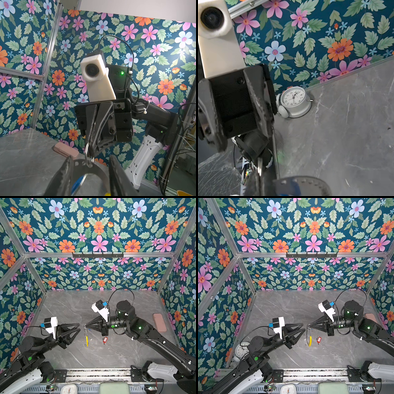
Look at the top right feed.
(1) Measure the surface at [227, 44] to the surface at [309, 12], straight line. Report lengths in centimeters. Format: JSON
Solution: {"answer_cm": 52.4}
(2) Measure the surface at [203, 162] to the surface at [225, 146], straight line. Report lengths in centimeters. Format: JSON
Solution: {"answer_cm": 59.7}
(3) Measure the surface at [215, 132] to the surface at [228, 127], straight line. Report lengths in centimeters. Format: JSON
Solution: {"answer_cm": 6.6}
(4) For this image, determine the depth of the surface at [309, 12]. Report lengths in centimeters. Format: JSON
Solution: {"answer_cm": 61.6}
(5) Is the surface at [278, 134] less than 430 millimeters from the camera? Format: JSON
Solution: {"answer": false}
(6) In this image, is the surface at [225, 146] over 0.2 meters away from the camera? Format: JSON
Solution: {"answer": false}
